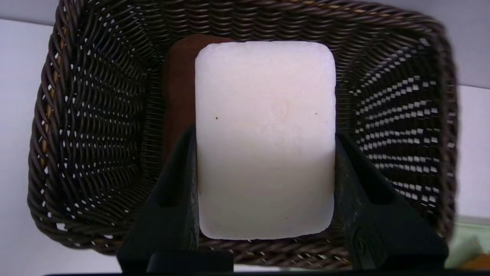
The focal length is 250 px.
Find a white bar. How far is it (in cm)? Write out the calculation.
Location: (263, 138)
Edge pixels: (264, 42), (268, 239)
Size in the image = √((268 − 264)² + (239 − 42)²) = 197 px
Real size ≈ 8.8 cm
Depth = focal length × real size / size in the image = 250 × 8.8 / 197 = 11.2 cm
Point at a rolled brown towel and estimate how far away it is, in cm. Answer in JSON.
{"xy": [179, 88], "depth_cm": 25.3}
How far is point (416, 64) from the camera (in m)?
0.207
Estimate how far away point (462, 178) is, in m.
0.292
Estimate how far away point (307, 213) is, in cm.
11.1
